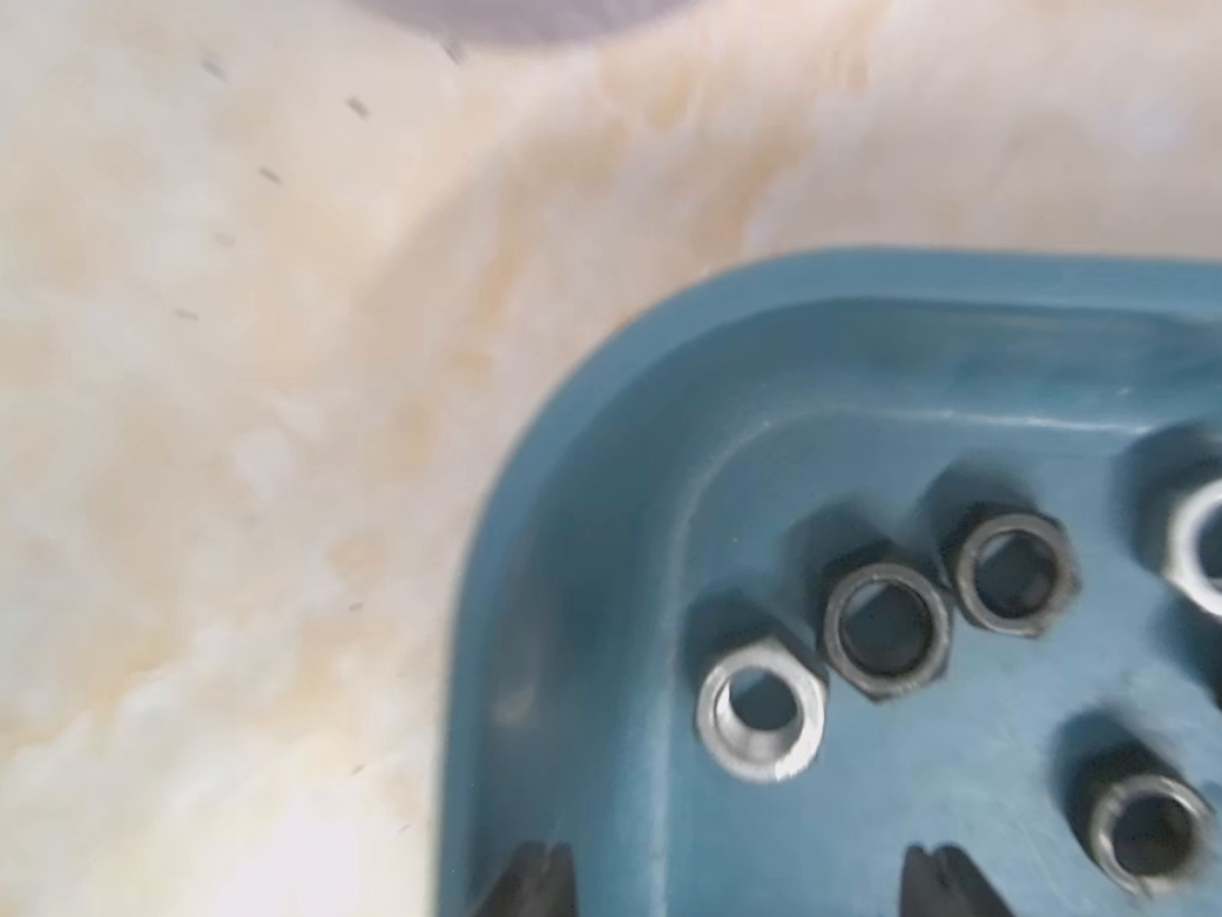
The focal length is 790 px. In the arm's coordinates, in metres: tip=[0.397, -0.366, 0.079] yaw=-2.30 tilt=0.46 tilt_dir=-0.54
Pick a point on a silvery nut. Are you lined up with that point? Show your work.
Silvery nut: pixel (761, 715)
Where the gripper would land: (738, 700)
Offset right in the image ≈ 0.005 m
Offset up in the image ≈ -0.002 m
Image right, in the arm's axes = (cos(yaw), sin(yaw)) = (cos(-2.30), sin(-2.30)) = (-0.666, -0.746)
Image up, in the arm's axes = (-sin(yaw), cos(yaw)) = (0.746, -0.666)
Move = offset right × image right + offset up × image up = 0.005 × (-0.666, -0.746) + (-0.002) × (0.746, -0.666) = (-0.005, -0.002) m
Target = tip + move = (0.397, -0.366) + (-0.005, -0.002) = (0.392, -0.368) m
Length of the move = √((-0.005)² + (-0.002)²) = 0.005 m
Lined up (within 0.02 m)? 0.005 < 0.02, so yes
